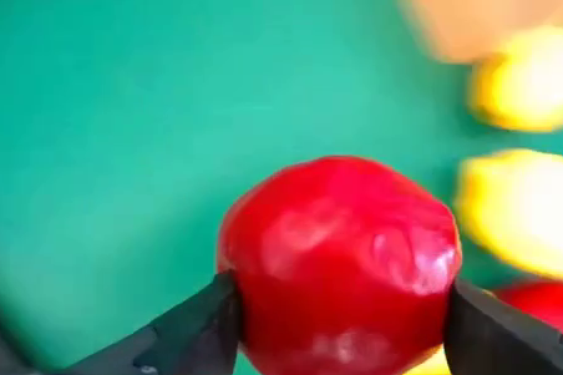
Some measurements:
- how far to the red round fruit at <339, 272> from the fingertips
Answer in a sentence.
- Distance from the claw tips to the red round fruit at <339, 272> is estimated at 1.0 in.
